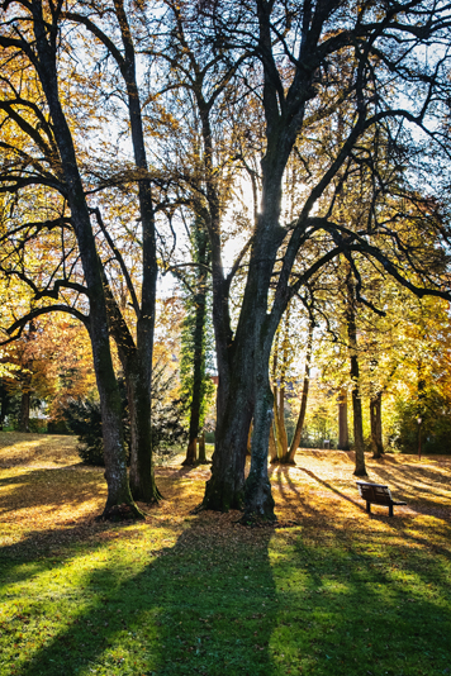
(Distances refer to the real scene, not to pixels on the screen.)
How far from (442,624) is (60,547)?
19.3 feet

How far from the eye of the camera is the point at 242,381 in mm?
12683

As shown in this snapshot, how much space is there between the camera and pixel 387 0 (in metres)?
10.0

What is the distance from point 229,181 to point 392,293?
17.3ft

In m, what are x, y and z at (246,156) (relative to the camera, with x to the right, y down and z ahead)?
(0.51, -4.60, 14.06)

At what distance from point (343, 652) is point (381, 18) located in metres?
11.3

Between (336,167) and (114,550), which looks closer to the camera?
(114,550)

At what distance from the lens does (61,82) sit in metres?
13.5

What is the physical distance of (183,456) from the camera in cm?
2968

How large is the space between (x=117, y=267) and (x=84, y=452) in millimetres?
11003

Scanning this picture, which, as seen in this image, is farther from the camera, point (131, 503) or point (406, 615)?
point (131, 503)

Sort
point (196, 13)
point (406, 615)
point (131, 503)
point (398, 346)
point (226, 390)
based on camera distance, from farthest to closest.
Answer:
point (398, 346), point (226, 390), point (131, 503), point (196, 13), point (406, 615)

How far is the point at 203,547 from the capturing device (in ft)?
31.4

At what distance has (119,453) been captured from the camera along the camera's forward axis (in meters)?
11.9

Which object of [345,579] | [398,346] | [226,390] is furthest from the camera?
[398,346]

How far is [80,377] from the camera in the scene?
32.5 metres

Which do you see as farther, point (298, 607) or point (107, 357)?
point (107, 357)

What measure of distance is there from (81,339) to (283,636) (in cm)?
1881

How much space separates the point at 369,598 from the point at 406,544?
3821 millimetres

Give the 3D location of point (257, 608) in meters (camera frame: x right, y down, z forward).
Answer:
(0.36, 3.10, 6.50)

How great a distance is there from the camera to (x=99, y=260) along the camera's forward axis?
1184cm

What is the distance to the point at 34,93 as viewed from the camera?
1343cm

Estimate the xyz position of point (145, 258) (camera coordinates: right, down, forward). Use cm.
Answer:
(-207, -203, 1413)
